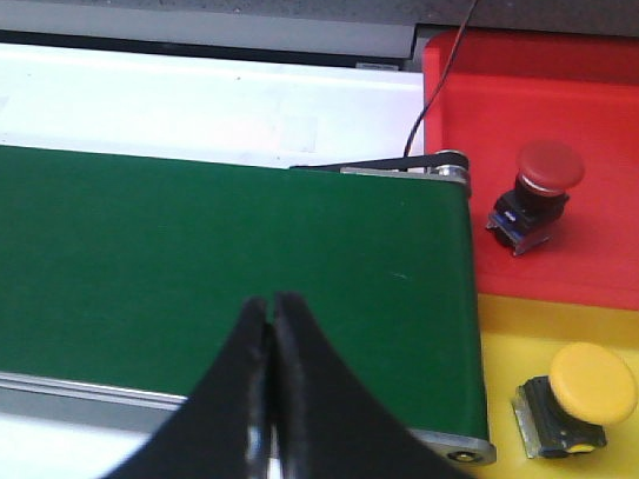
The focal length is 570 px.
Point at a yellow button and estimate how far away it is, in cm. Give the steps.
Position in the image: (583, 394)
Endpoints: (584, 421), (603, 347)
Apparent span = sqrt((603 - 584)^2 + (421 - 347)^2) = 76 px
True span: about 3.7 cm
Distance = focal length * true span / apparent span = 570 * 3.7 / 76 = 27.8 cm
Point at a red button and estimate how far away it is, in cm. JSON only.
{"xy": [540, 183], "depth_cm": 34.0}
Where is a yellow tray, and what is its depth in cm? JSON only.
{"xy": [518, 326], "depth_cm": 35.2}
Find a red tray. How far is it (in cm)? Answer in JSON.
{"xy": [588, 114], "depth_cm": 47.1}
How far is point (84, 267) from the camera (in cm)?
32.5
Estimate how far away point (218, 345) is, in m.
0.294
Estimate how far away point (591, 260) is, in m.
0.386
